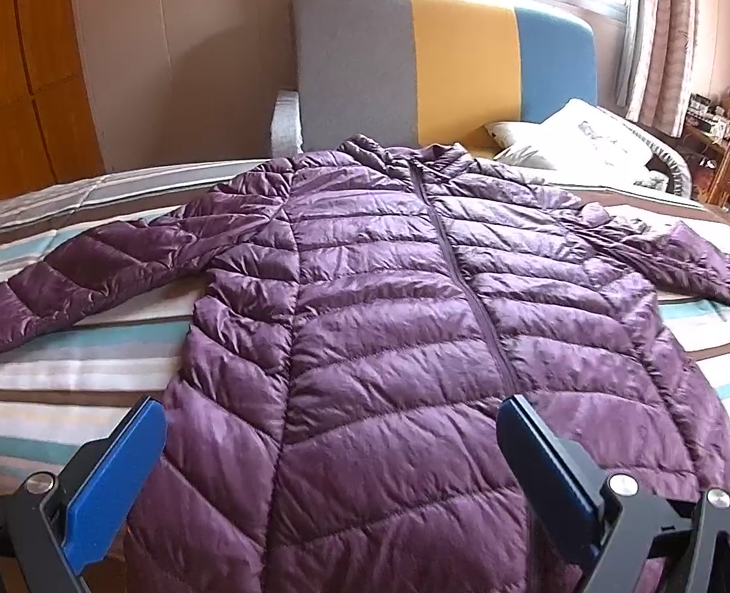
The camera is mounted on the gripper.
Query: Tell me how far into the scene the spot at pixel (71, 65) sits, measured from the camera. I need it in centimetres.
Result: 109.5 centimetres.
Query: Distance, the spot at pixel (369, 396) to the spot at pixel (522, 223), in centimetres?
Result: 32.3 centimetres.
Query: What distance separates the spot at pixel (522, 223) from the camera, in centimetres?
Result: 45.5 centimetres.
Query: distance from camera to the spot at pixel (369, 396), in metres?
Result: 0.239 metres.
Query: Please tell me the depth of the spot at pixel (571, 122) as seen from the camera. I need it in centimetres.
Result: 95.7 centimetres.
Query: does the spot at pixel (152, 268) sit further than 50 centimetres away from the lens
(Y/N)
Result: N.
